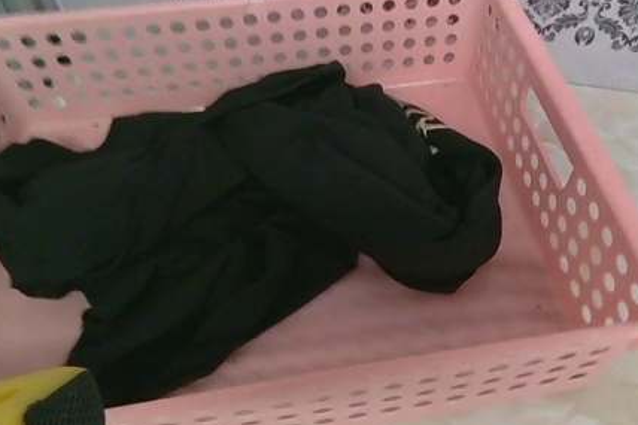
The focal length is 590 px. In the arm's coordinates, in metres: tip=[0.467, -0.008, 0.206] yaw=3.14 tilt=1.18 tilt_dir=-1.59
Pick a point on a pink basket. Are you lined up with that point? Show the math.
Pink basket: at (583, 228)
Going straight down, the gripper lands: below the image
Offset right in the image: about 0.101 m
Offset up in the image: about 0.140 m
Image right, in the arm's axes = (cos(yaw), sin(yaw)) = (cos(3.14), sin(3.14)) = (-1.000, 0.002)
Image up, in the arm's axes = (-sin(yaw), cos(yaw)) = (-0.002, -1.000)
Move = offset right * image right + offset up * image up = 0.101 * (-1.000, 0.002) + 0.140 * (-0.002, -1.000) = (-0.101, -0.140) m
New position = tip + move = (0.467, -0.008) + (-0.101, -0.140) = (0.366, -0.148) m
Length of the move = sqrt((-0.101)^2 + (-0.140)^2) = 0.173 m
Lined up (within 0.02 m)? 0.173 >= 0.02, so no
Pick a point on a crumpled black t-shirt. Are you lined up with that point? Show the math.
Crumpled black t-shirt: at (248, 213)
Going straight down, the gripper lands: below the image
Offset right in the image: about -0.072 m
Offset up in the image: about 0.171 m
Image right, in the arm's axes = (cos(yaw), sin(yaw)) = (cos(3.14), sin(3.14)) = (-1.000, 0.002)
Image up, in the arm's axes = (-sin(yaw), cos(yaw)) = (-0.002, -1.000)
Move = offset right * image right + offset up * image up = -0.072 * (-1.000, 0.002) + 0.171 * (-0.002, -1.000) = (0.072, -0.171) m
New position = tip + move = (0.467, -0.008) + (0.072, -0.171) = (0.539, -0.179) m
Length of the move = sqrt(0.072^2 + (-0.171)^2) = 0.186 m
Lined up (within 0.02 m)? 0.186 >= 0.02, so no
